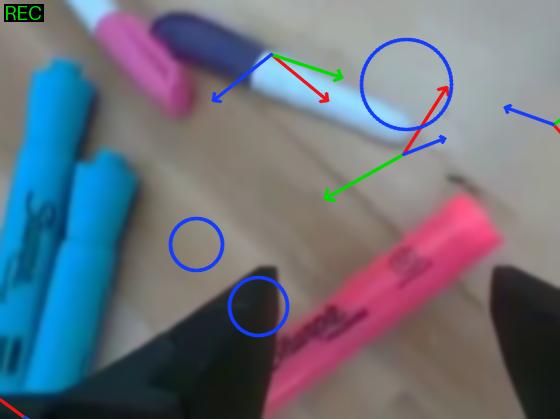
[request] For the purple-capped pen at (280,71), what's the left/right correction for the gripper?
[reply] 2.8 centimetres to the left, approximately.
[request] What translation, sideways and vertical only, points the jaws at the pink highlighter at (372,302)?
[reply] Move 0.0 centimetres to the left and 2.2 centimetres down.
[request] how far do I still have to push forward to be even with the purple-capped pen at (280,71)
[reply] Around 6.3 centimetres to go.
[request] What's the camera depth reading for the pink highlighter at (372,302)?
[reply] 14.2 centimetres, roughly.
